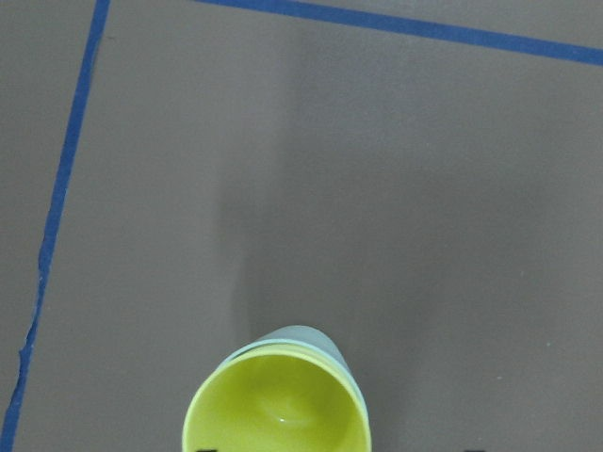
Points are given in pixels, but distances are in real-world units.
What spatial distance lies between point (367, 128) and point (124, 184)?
16.5cm

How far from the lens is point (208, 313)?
11.20 inches

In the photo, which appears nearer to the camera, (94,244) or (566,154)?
(566,154)

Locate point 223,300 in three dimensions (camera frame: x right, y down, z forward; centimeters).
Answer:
(-5.1, 5.0, 28.4)

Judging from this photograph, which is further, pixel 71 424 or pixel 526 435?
pixel 71 424

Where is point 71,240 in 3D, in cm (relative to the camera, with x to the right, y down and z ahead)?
(-15.5, 1.1, 29.3)

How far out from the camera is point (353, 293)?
0.278 metres

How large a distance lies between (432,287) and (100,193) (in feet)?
0.745

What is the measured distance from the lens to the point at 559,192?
0.270 meters

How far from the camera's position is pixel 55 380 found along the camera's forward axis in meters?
0.291

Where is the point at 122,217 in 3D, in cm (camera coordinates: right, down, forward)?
(-11.9, -0.4, 29.0)

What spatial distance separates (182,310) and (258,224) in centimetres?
7.6

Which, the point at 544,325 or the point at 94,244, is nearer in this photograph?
the point at 544,325

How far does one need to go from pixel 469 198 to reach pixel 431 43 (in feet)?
0.335

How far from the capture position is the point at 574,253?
0.881 feet

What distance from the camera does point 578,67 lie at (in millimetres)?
271

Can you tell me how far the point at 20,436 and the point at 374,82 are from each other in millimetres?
334

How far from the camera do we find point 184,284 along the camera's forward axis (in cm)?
28.6

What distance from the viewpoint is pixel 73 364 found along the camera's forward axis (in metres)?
0.290

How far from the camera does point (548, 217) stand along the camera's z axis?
0.886ft

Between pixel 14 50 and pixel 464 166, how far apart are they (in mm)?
314
